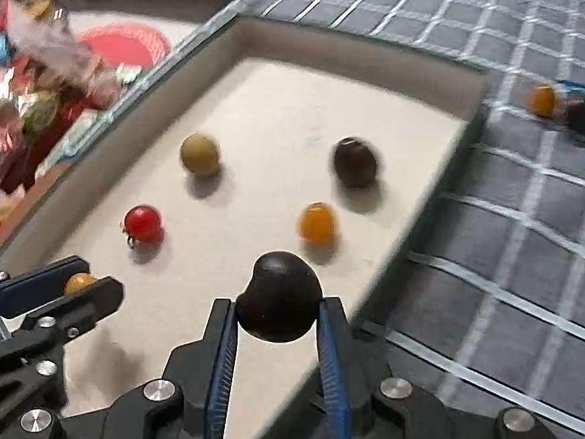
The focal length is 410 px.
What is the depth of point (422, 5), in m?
0.323
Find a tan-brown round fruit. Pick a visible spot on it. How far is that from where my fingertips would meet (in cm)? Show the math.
Where the fingertips would meet: pixel (278, 323), depth ≈ 12.9 cm
Tan-brown round fruit: pixel (201, 154), depth ≈ 24.4 cm
Ahead = object depth - fingertip depth = 24.4 - 12.9 = 11.5 cm
Right of the fingertips ≈ -4.6 cm
Down from the fingertips ≈ -6.9 cm
Straight-line distance = √(ahead² + right² + down²) = √(11.5² + (-4.6)² + (-6.9)²) = 14.2 cm
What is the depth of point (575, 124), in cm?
20.8
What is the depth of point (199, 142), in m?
0.245
